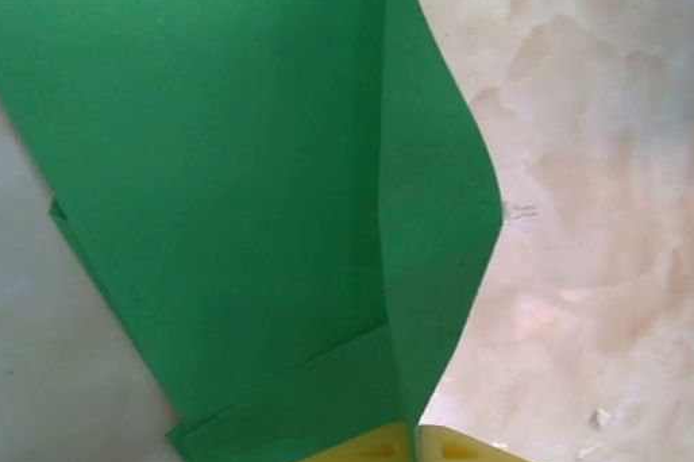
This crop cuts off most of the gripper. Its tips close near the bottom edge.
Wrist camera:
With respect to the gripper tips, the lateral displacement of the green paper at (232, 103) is 0.035 metres left.
